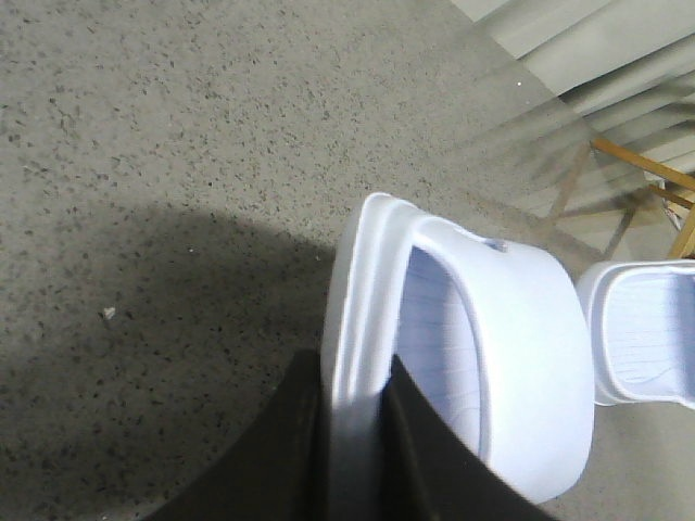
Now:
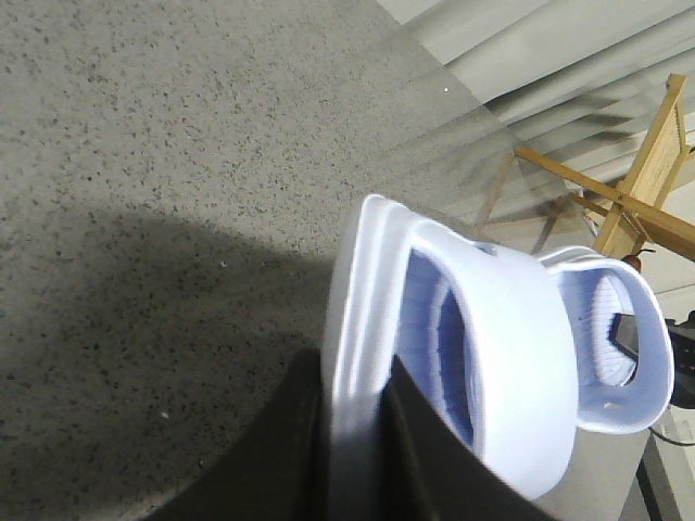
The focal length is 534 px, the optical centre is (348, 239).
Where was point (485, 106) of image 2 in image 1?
[560, 98]
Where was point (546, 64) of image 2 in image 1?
[625, 53]
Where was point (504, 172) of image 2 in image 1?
[579, 164]
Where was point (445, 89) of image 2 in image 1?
[518, 83]
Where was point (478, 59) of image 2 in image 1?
[552, 51]
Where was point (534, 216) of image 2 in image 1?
[612, 209]
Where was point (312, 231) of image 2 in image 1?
hidden
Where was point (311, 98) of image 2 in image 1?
[390, 100]
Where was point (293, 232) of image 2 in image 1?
hidden
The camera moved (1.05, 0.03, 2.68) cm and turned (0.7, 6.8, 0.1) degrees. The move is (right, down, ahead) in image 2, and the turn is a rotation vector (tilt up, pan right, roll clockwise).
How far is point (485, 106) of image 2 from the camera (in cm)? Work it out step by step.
Same point in image 1: (560, 98)
Lens distortion: small
Without the rotation = (560, 98) rotated by (-0.7, -6.8, -0.1) degrees = (489, 110)
Shift in x = 489 - 485 = 4 px, too small to triangulate
Estimated depth ≈ 90.7 cm
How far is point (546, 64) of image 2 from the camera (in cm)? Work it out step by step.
Same point in image 1: (625, 53)
Lens distortion: small
Without the rotation = (625, 53) rotated by (-0.7, -6.8, -0.1) degrees = (548, 69)
Shift in y = 69 - 64 = 5 px, too small to triangulate
Estimated depth ≈ 80.2 cm
